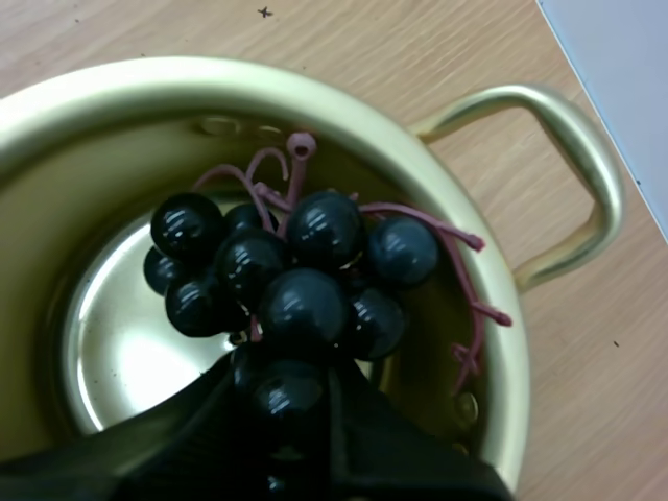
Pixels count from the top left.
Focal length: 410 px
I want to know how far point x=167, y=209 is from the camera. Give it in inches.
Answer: about 4.1 in
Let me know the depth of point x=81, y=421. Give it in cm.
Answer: about 15.1 cm
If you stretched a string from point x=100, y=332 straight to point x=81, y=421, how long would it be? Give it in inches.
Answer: about 1.3 in
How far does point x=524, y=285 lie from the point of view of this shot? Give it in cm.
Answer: about 10.6 cm
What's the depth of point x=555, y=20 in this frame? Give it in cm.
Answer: about 19.1 cm
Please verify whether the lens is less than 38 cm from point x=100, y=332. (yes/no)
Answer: yes
